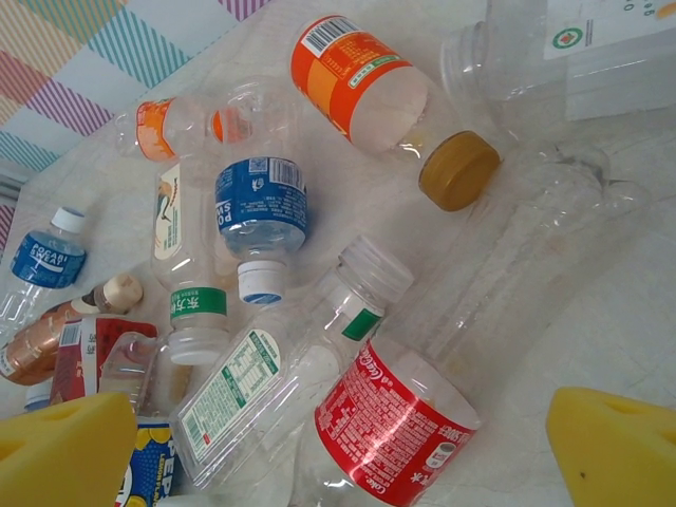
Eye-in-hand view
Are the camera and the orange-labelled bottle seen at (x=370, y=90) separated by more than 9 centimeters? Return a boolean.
True
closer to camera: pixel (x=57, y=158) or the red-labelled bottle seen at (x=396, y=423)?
The red-labelled bottle seen at (x=396, y=423).
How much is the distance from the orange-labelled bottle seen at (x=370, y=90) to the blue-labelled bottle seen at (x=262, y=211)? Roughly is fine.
About 10 centimeters.
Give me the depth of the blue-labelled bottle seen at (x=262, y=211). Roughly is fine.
About 26 centimeters.
